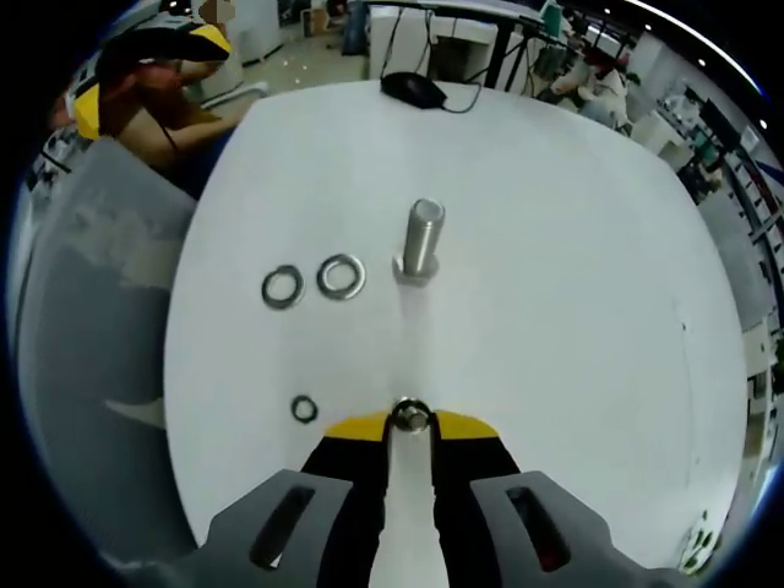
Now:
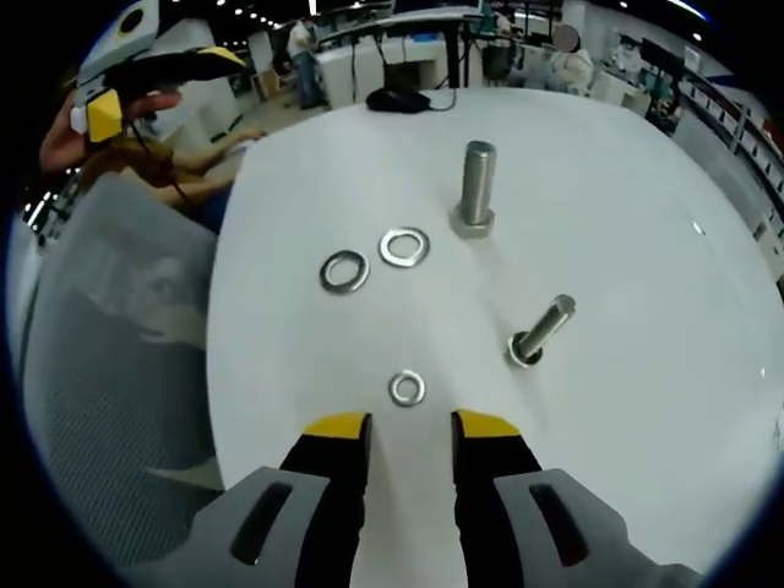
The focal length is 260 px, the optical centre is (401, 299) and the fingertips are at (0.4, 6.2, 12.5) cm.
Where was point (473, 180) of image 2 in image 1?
[414, 239]
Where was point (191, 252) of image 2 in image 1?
[169, 221]
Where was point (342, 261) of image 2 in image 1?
[283, 276]
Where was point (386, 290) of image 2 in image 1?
[311, 318]
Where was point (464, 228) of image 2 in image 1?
[402, 275]
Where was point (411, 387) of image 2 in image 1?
[307, 407]
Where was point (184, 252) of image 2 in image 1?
[162, 221]
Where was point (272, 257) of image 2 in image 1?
[230, 252]
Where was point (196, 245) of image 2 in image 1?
[176, 211]
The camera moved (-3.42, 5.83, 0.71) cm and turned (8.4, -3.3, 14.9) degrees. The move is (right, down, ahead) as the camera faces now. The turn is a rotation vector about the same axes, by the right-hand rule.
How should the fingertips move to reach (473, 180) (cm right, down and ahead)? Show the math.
Same point in image 1: (414, 239)
Lens distortion: too large to triangulate
Depth ≈ 14.4 cm
Right of the camera ≈ 4.4 cm
Down from the camera ≈ -7.3 cm
From the fingertips = (right, down, depth) − fingertips = (4.4, -7.3, 14.4) − (0.4, 6.2, 12.5) = (4.0, -13.5, 1.9) cm
Between the fingers? no
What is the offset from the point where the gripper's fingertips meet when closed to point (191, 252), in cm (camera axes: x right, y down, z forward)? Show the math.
Same point in image 1: (169, 221)
Lens distortion: too large to triangulate
Depth ≈ 19.9 cm
Right of the camera ≈ -21.5 cm
Down from the camera ≈ -4.7 cm
From the fingertips = (right, down, depth) − fingertips = (-21.5, -4.7, 19.9) − (0.4, 6.2, 12.5) = (-21.9, -10.9, 7.4) cm
Between the fingers? no
